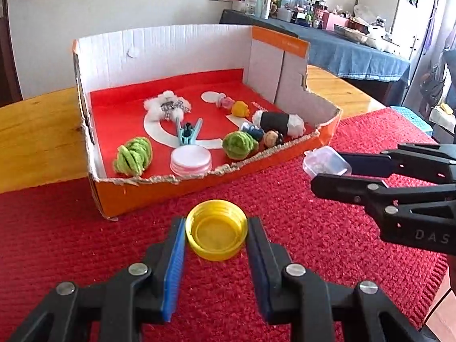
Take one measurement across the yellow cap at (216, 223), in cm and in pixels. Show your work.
Actual size ≈ 3.2 cm
Endpoints: (216, 199), (216, 261)
Size in the image = 261 - 199 = 62 px
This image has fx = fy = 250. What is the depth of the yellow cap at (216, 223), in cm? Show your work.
Distance from the camera = focal length · actual size / size in the image = 250 · 3.2 / 62 = 12.9 cm
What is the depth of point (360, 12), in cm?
143.3
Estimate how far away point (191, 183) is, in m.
0.198
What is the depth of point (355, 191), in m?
0.137
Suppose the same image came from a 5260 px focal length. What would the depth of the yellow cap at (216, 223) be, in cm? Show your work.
Distance from the camera = focal length · actual size / size in the image = 5260 · 3.2 / 62 = 271.5 cm
